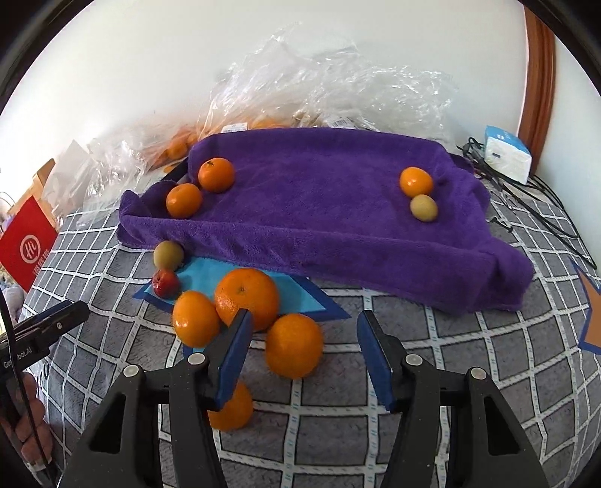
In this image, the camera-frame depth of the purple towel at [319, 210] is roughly 206 mm.
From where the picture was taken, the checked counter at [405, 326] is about 132 mm away.
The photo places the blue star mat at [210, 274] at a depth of 171 mm.
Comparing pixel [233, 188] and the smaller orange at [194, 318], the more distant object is pixel [233, 188].
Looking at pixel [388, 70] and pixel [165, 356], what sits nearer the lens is pixel [165, 356].
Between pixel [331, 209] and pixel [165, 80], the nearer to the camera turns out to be pixel [331, 209].
